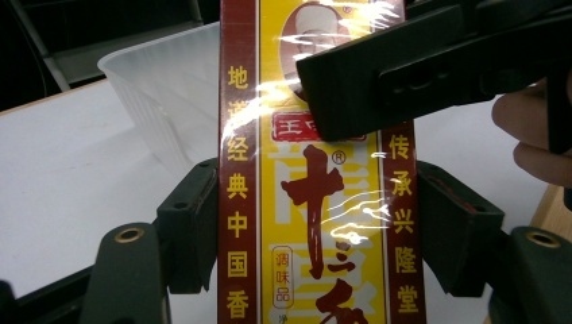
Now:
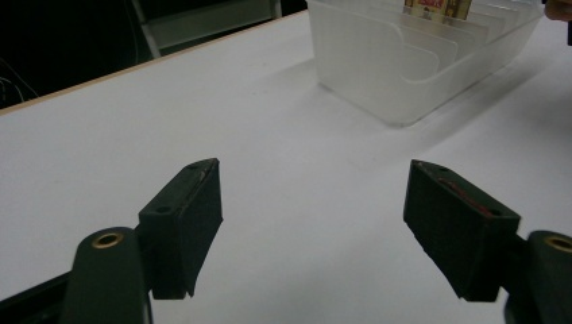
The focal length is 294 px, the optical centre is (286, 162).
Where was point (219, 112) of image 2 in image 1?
[16, 200]
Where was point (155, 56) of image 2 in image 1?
[64, 91]
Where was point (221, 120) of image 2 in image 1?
[13, 213]
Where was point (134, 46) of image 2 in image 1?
[41, 80]
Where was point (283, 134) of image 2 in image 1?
[84, 229]
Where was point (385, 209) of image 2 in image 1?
out of view
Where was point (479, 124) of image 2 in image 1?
hidden
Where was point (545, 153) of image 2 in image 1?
hidden
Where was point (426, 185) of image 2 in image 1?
on the gripper
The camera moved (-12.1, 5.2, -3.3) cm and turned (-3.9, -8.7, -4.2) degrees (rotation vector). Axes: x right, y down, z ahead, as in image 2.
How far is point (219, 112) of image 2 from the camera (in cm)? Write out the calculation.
Match in image 1: (16, 200)
Lens distortion: small
With the camera's turn undone = (16, 200) rotated by (3.9, 8.7, 4.2) degrees = (88, 161)
Shift in x = 88 - 219 = -131 px
Pixels from centre = 88 - 286 = -198 px
Depth = (focal length * move right - pixels from centre * move ahead) / shift = (294 * (-12.1) - (-198) * (-3.3)) / (-131) = (-3557.4 - 653.4) / (-131) = -4210.8 / (-131) = 32.1 cm
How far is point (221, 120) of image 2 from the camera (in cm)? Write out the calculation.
Match in image 1: (13, 213)
Lens distortion: small
With the camera's turn undone = (13, 213) rotated by (3.9, 8.7, 4.2) degrees = (86, 172)
Shift in x = 86 - 221 = -135 px
Pixels from centre = 86 - 286 = -200 px
Depth = (focal length * move right - pixels from centre * move ahead) / shift = (294 * (-12.1) - (-200) * (-3.3)) / (-135) = (-3557.4 - 660) / (-135) = -4217.4 / (-135) = 31.2 cm
